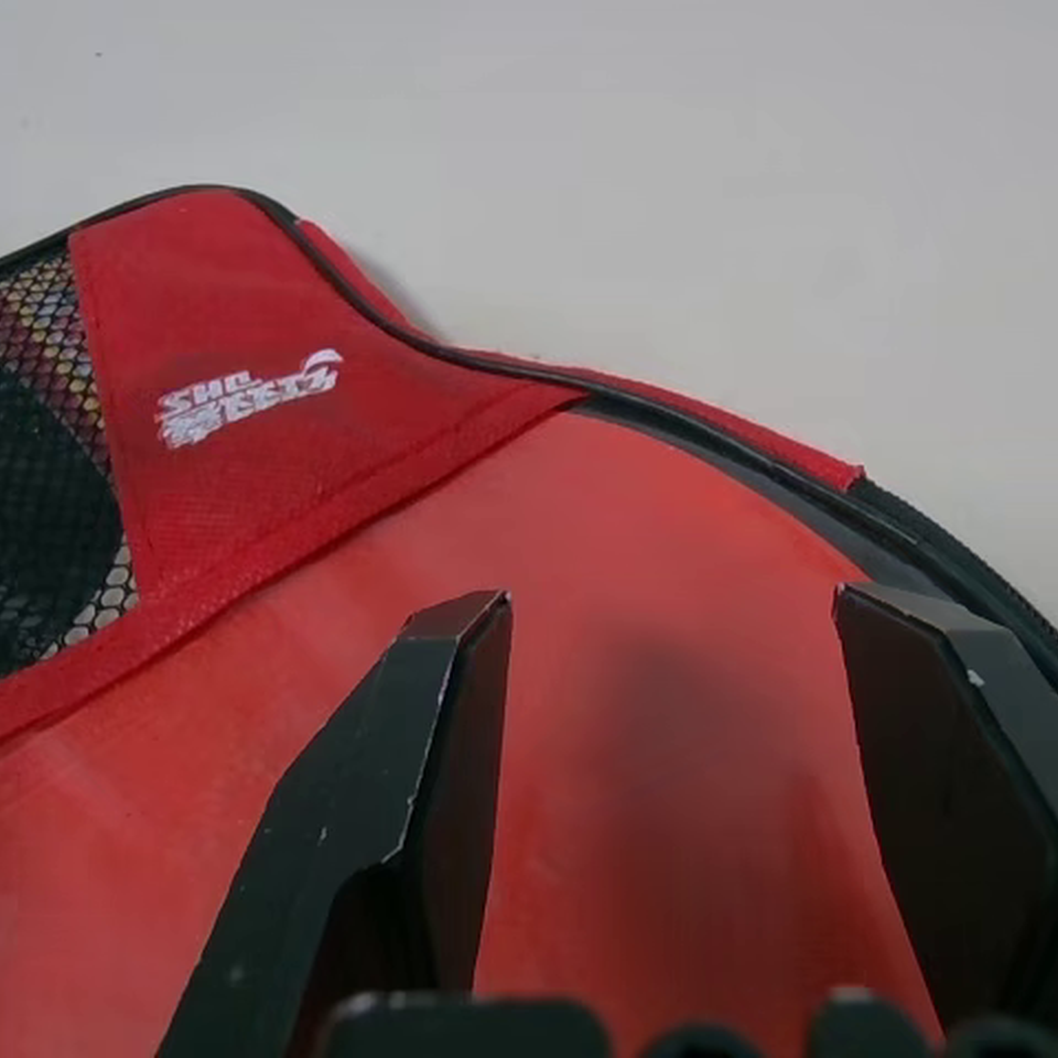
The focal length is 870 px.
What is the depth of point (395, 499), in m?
0.154
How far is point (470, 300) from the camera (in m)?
0.207
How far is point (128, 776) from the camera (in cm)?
13.0
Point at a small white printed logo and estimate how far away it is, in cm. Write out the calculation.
Position in the image: (247, 397)
Endpoints: (159, 426), (334, 367)
Size in the image = sqrt((334 - 159)^2 + (426 - 367)^2) = 185 px
True size ≈ 3.6 cm
Distance from the camera = focal length * true size / size in the image = 870 * 3.6 / 185 = 16.9 cm
